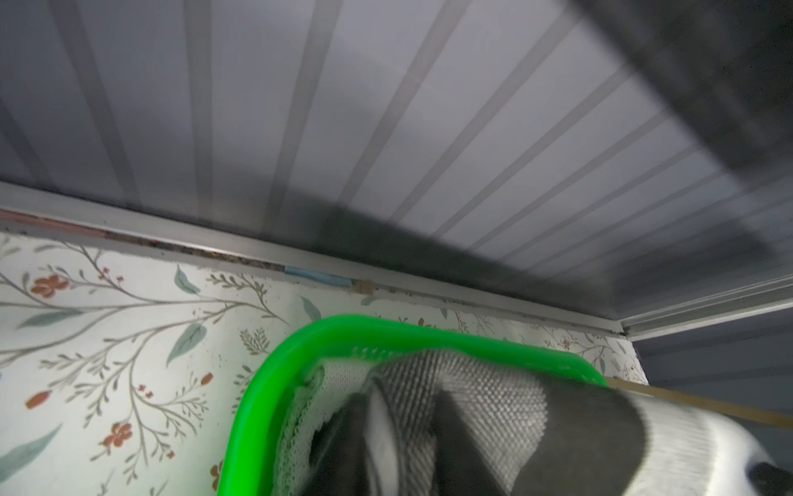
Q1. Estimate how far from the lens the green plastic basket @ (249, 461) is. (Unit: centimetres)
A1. 13.5 centimeters

